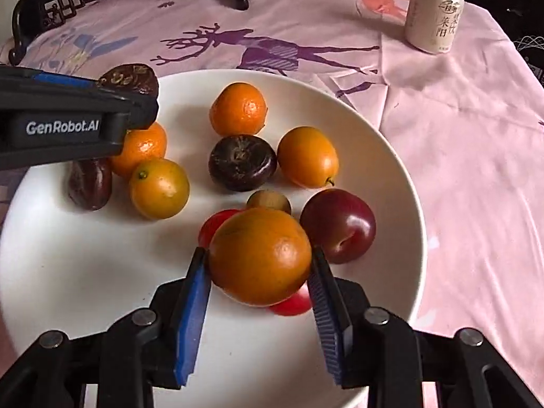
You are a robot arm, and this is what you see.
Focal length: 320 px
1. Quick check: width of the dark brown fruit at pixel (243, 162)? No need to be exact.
Roughly 0.04 m
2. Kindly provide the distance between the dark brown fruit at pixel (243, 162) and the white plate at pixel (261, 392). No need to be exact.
Roughly 0.13 m
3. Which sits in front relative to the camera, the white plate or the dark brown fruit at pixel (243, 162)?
The white plate
